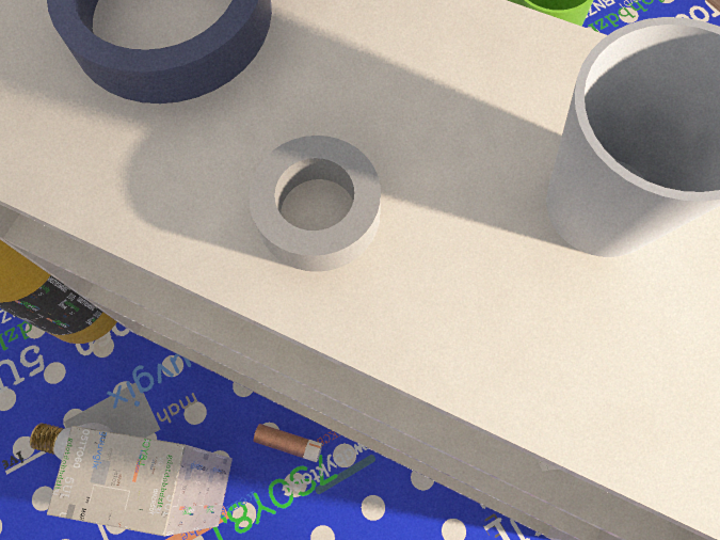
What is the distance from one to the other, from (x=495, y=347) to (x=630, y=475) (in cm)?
6.6

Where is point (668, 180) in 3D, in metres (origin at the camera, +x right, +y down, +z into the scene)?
(0.123, -0.035, 0.268)

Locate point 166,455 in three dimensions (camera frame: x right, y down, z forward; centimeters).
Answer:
(-14.0, 13.5, 47.6)

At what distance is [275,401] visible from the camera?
2.141ft

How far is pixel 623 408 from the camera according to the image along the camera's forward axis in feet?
0.833

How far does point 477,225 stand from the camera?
27.9 cm

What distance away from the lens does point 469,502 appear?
24.78 inches

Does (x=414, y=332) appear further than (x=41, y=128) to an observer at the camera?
No

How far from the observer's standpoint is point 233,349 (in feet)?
1.310

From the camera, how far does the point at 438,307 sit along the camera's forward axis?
26.8cm

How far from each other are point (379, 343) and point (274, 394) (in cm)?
41.4

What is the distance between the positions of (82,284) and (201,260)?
309 mm

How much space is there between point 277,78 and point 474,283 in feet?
0.429

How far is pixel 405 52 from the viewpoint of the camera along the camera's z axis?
0.308 meters

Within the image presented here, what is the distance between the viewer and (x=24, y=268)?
509mm
